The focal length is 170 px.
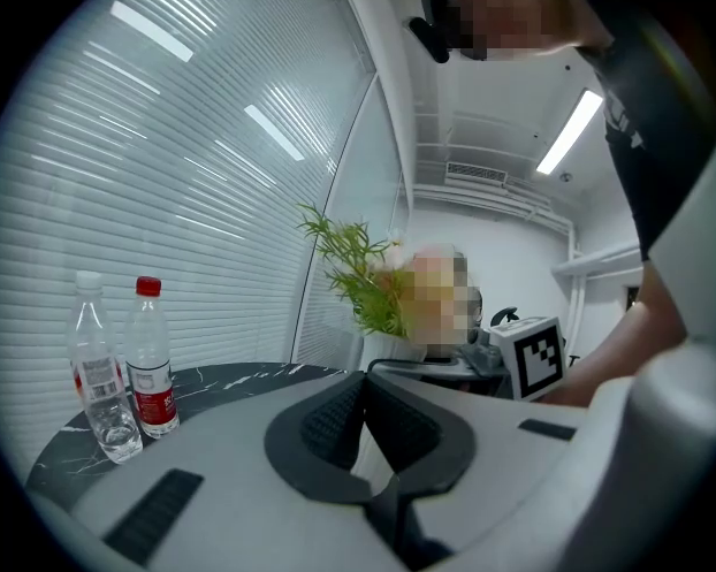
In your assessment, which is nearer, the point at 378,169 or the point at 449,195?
the point at 378,169

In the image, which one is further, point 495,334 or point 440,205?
point 440,205

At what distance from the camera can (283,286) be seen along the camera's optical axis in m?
0.612

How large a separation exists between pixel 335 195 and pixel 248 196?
0.433 metres

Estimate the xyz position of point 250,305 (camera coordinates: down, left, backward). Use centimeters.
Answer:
(6.1, 33.7, -49.5)

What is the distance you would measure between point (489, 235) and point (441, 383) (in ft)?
11.163

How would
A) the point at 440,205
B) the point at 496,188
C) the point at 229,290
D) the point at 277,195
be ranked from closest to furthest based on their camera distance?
the point at 229,290
the point at 277,195
the point at 496,188
the point at 440,205

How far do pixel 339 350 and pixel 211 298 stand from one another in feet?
3.061

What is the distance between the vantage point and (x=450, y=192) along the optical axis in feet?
7.601

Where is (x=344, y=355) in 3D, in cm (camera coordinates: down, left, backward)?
(53.7, 10.4, -129.2)

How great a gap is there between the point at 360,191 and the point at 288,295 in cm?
74.7

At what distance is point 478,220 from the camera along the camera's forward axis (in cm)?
259.0

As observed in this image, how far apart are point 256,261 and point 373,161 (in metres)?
1.030

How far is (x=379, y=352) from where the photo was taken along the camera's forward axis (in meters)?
0.162

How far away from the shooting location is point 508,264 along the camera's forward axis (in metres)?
2.393

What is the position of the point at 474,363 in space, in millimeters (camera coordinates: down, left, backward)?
(75, -113, -140)

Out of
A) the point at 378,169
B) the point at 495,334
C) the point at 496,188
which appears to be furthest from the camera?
the point at 496,188

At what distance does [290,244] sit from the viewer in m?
0.597

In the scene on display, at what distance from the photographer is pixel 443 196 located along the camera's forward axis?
95.42 inches

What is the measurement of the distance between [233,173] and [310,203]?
0.313 metres

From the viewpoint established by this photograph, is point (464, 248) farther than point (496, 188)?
Yes

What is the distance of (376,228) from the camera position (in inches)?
53.83

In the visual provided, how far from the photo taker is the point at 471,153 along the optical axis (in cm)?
201.9
